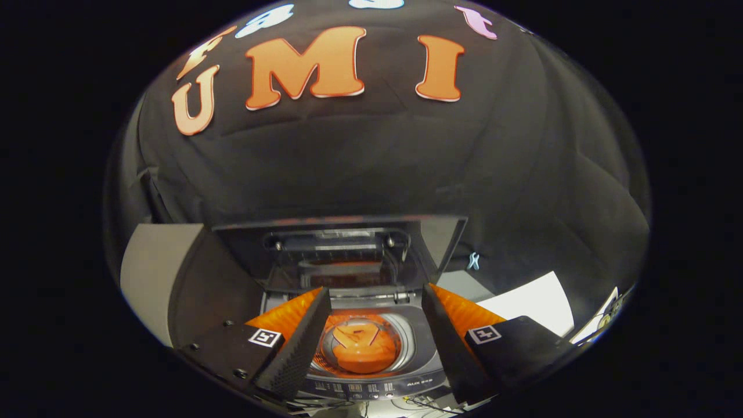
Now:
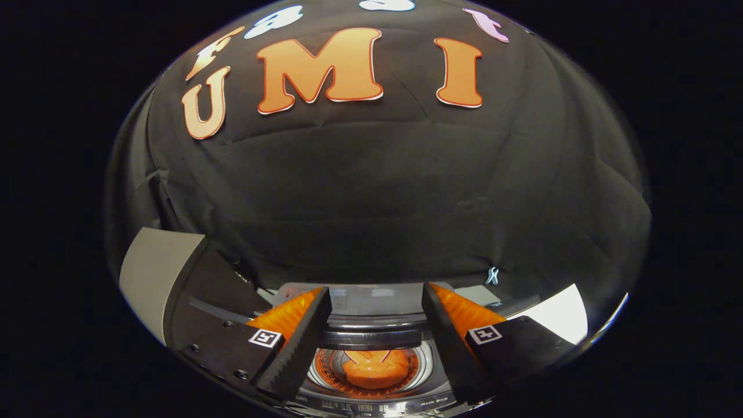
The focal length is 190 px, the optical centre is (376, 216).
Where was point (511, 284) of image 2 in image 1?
[492, 269]
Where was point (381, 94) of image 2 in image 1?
[362, 89]
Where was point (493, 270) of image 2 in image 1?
[474, 256]
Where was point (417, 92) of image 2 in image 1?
[397, 87]
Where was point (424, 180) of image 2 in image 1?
[402, 169]
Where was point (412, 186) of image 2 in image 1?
[391, 174]
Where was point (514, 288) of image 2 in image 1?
[495, 274]
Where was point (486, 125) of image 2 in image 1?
[463, 118]
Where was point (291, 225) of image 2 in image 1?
[277, 214]
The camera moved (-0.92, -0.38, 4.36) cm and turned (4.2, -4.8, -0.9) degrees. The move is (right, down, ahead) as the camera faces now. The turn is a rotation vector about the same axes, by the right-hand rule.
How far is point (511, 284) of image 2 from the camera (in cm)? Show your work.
Same point in image 1: (492, 269)
Lens distortion: too large to triangulate
Depth by eye: about 96.1 cm
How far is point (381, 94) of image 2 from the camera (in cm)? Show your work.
Same point in image 1: (362, 89)
Lens distortion: too large to triangulate
Depth by eye: about 42.5 cm
